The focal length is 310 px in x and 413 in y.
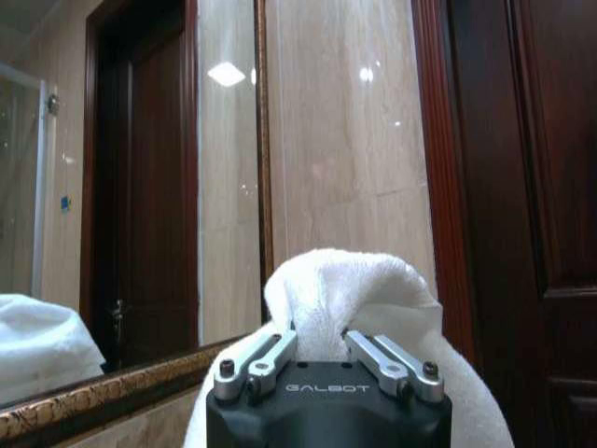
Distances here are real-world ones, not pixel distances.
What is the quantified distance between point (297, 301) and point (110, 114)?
1678 mm

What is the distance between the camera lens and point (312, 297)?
0.194 metres

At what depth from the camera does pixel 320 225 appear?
34.38 inches

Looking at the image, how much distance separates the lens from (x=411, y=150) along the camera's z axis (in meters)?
0.765

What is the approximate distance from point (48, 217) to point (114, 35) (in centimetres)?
83.9

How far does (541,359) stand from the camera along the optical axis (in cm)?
62.9

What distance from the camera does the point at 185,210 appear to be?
1.140 metres

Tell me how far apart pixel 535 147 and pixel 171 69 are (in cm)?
139.0

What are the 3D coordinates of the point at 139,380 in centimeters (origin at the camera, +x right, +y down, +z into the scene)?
(-25.5, 18.1, 48.0)

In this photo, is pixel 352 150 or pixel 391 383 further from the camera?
pixel 352 150

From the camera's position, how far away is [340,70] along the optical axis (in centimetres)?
89.4

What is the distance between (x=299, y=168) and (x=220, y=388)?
82.8cm

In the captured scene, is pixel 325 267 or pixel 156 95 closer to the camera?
pixel 325 267

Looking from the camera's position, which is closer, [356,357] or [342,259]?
[356,357]

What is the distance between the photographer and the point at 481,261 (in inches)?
27.31

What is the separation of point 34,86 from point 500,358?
240.1 cm

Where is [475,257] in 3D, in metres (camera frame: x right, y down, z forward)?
(0.407, 0.049, 0.696)

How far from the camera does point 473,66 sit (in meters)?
0.732

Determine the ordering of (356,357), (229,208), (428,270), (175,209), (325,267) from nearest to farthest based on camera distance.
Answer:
1. (356,357)
2. (325,267)
3. (428,270)
4. (229,208)
5. (175,209)

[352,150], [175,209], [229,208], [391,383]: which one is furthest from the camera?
[175,209]

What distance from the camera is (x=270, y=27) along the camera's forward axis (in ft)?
3.422

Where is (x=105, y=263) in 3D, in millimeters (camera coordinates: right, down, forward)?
(-912, 123, 1417)

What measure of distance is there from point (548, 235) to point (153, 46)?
1.646m
